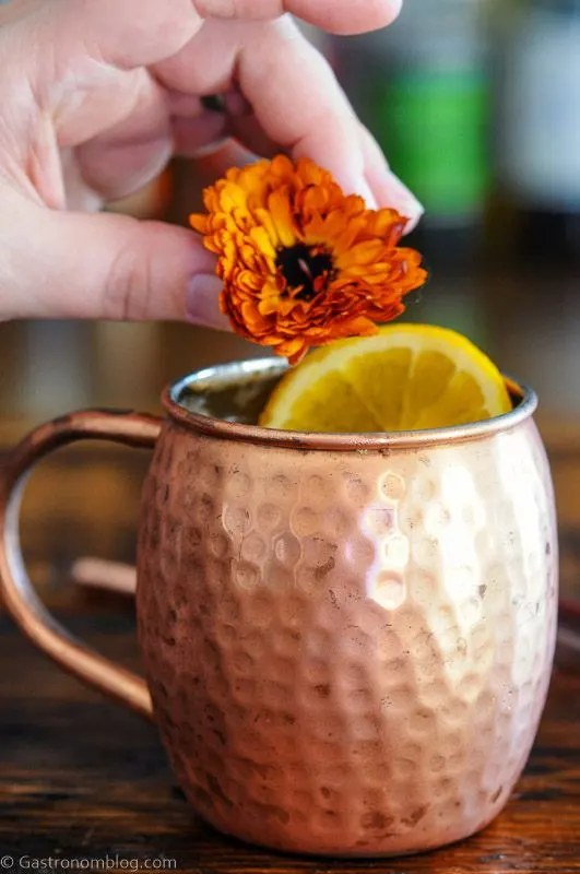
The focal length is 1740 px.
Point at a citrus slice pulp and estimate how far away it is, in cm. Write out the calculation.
Location: (390, 384)
Endpoints: (268, 401), (499, 373)
Apparent size = sqrt((499 - 268)^2 + (401 - 373)^2) = 233 px
Real size ≈ 5.3 cm
Depth = focal length * real size / apparent size = 1740 * 5.3 / 233 = 39.6 cm
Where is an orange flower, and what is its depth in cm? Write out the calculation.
Location: (304, 256)
Endpoints: (205, 201), (402, 310)
Apparent size = sqrt((402 - 205)^2 + (310 - 201)^2) = 225 px
Real size ≈ 5.0 cm
Depth = focal length * real size / apparent size = 1740 * 5.0 / 225 = 38.7 cm
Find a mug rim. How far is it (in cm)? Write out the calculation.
Location: (334, 439)
Endpoints: (164, 406), (531, 416)
Apparent size = sqrt((531 - 164)^2 + (416 - 406)^2) = 367 px
Real size ≈ 7.6 cm
Depth = focal length * real size / apparent size = 1740 * 7.6 / 367 = 36.0 cm
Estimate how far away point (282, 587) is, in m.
0.357
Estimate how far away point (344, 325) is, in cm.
37.7
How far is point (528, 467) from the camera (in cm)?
37.3
